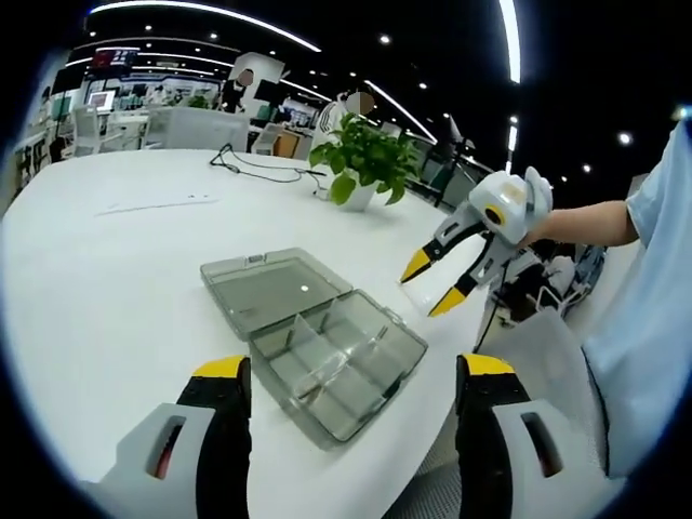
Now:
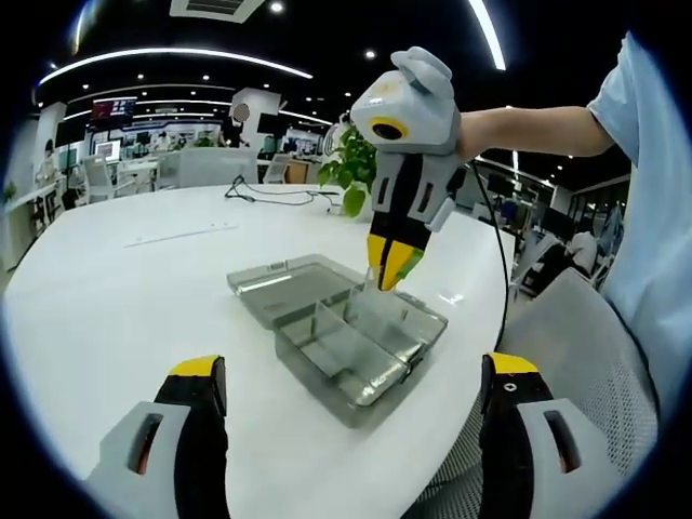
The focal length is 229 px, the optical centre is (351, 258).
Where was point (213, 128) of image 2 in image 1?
[211, 87]
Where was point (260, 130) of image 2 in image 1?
[257, 96]
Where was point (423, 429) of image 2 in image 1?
[392, 452]
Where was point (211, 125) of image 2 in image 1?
[209, 84]
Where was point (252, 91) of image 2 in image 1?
[257, 56]
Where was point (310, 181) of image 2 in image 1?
[299, 155]
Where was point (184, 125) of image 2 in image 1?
[182, 81]
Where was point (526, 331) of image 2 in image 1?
[499, 358]
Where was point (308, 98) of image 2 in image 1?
[312, 72]
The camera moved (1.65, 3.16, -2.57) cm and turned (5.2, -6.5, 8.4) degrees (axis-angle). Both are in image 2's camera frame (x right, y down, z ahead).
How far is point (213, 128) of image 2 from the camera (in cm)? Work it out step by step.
Same point in image 1: (211, 87)
Lens distortion: too large to triangulate
Depth by eye: about 429.7 cm
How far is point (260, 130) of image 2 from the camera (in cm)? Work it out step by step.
Same point in image 1: (257, 96)
Lens distortion: too large to triangulate
Depth by eye: about 309.4 cm
